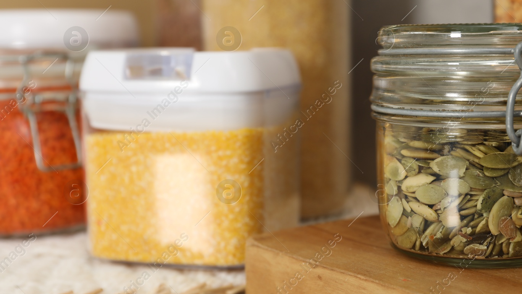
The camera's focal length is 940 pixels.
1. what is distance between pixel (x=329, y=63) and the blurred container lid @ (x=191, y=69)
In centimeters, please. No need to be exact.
12
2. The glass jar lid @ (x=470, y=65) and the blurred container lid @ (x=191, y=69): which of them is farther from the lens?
blurred container lid
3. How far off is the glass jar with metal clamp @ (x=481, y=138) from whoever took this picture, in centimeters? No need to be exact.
40
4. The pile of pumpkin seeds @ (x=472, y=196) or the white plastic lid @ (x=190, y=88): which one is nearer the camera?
pile of pumpkin seeds
